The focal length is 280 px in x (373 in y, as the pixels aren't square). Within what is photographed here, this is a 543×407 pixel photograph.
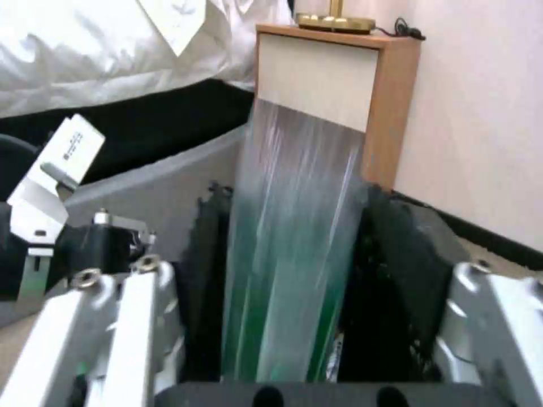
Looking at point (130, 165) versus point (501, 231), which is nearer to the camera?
point (130, 165)

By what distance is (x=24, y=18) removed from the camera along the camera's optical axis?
1.496 ft

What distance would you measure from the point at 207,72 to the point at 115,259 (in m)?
0.60

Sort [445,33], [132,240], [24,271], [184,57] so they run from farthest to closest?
[445,33] > [184,57] > [132,240] > [24,271]

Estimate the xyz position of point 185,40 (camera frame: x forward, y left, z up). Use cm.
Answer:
(61.3, 19.3, 27.5)

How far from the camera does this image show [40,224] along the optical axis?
0.18 m

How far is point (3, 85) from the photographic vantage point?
0.46 meters

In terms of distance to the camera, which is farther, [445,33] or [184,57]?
[445,33]

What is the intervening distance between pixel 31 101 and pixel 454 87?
3.429 ft

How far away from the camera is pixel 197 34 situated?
2.076 ft

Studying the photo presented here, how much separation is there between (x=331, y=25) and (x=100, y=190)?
2.119 ft

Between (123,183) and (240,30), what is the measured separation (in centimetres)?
51.3

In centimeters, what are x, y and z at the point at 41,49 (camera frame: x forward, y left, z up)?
(48.0, 40.4, 20.5)

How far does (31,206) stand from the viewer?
183 mm

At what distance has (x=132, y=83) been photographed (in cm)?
61.7

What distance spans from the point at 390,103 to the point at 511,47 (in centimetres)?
32.7

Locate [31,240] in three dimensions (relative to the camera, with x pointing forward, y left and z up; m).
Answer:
(0.174, 0.153, -0.017)

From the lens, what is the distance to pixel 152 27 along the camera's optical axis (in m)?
0.60

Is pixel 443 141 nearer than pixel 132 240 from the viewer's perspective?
No

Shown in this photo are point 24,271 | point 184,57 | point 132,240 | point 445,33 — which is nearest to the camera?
point 24,271

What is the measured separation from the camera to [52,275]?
0.609ft

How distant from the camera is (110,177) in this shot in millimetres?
648

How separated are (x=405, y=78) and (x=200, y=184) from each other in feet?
2.10
